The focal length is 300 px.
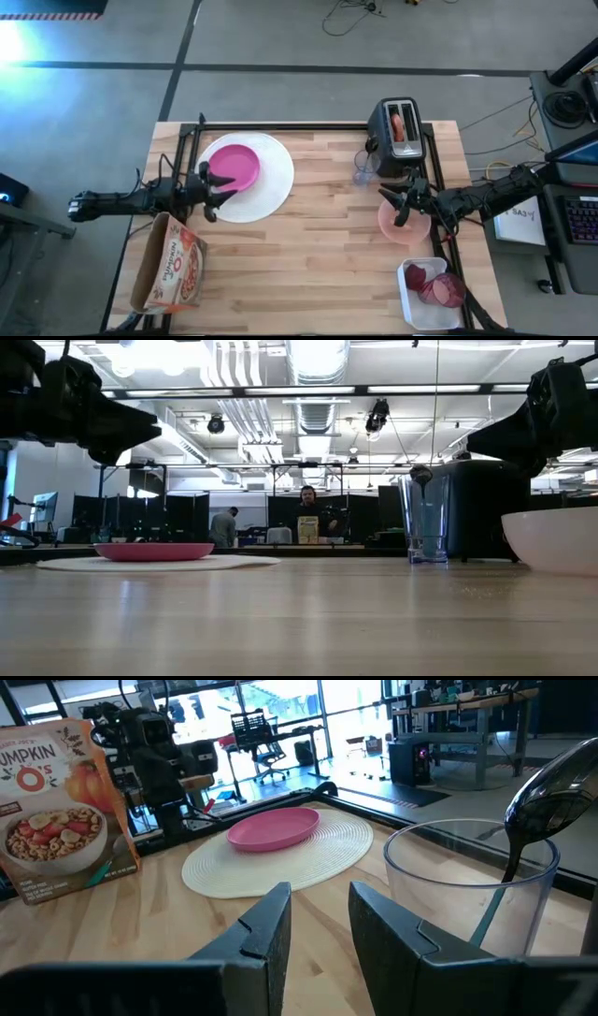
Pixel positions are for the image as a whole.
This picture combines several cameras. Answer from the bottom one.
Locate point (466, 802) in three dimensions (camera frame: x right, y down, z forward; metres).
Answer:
(1.609, -0.449, 2.865)

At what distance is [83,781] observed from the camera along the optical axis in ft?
1.652

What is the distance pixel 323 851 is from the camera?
0.505 m

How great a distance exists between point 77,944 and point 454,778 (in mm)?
3915

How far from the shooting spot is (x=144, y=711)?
20.02 inches

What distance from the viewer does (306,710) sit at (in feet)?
13.191

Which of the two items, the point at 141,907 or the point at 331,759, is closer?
the point at 141,907

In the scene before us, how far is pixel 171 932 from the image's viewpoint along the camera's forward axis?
0.366 metres

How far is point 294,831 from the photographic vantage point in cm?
59.5

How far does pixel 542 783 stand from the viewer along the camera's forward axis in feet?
0.569

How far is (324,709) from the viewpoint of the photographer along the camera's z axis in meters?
4.082

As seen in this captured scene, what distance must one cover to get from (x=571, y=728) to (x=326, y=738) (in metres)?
2.887

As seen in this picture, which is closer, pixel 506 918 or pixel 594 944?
pixel 506 918

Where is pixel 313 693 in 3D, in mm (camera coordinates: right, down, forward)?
(224, -2053, 4000)

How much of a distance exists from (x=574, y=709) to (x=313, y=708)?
300.8 centimetres

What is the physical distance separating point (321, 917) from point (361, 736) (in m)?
4.270

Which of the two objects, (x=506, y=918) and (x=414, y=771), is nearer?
(x=506, y=918)
